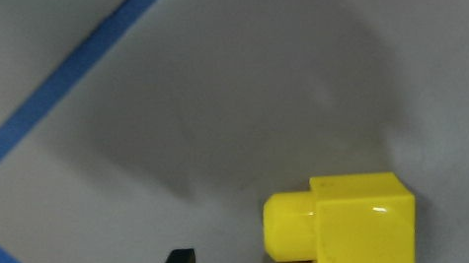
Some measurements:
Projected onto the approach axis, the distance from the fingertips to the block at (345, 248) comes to 1.5 centimeters.
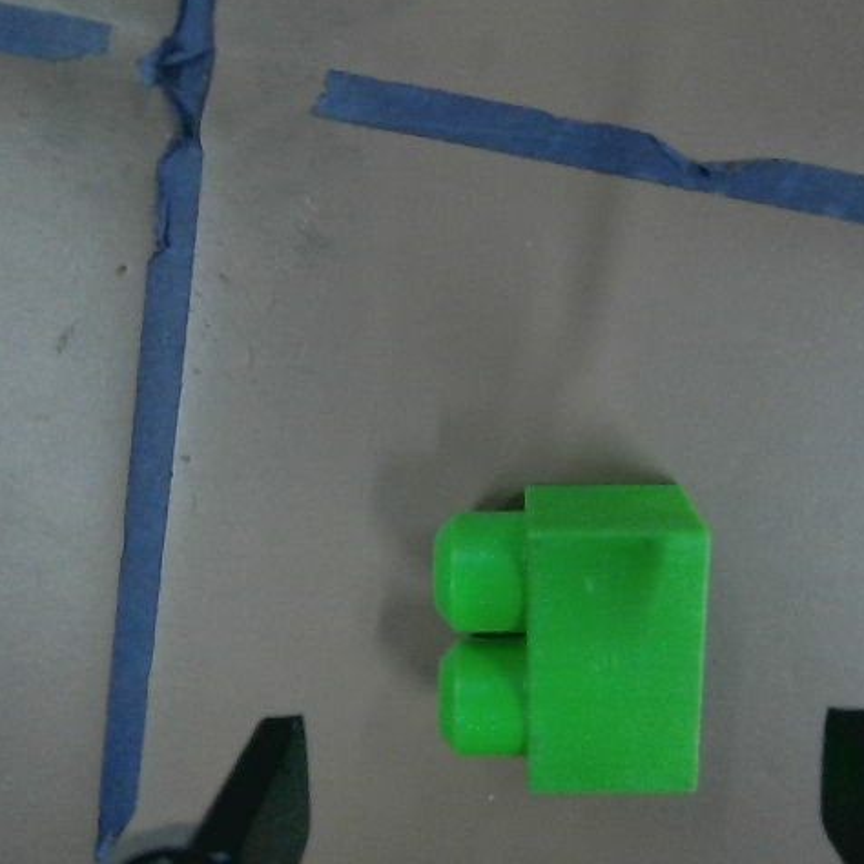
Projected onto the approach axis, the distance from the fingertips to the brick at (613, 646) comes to 1.9 centimeters.
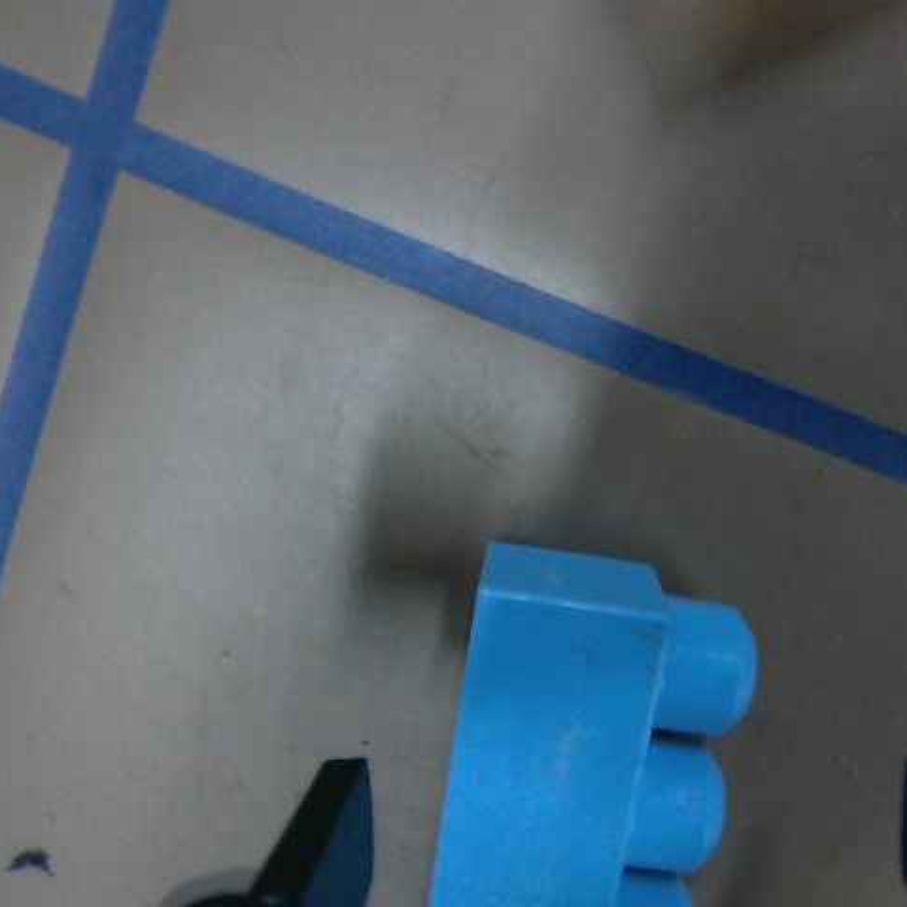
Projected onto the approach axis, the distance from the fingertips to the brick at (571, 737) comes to 0.9 centimeters.
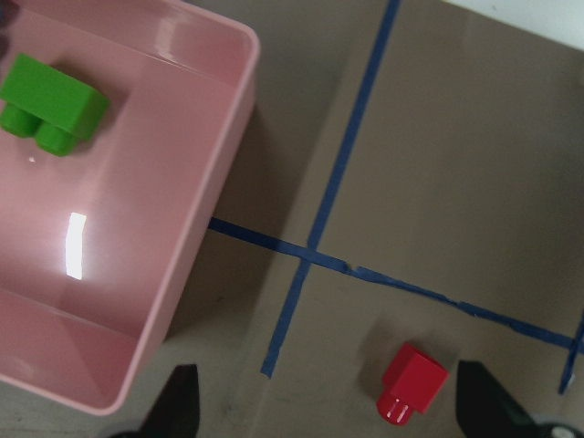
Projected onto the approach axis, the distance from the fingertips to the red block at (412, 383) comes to 15.0 centimeters.
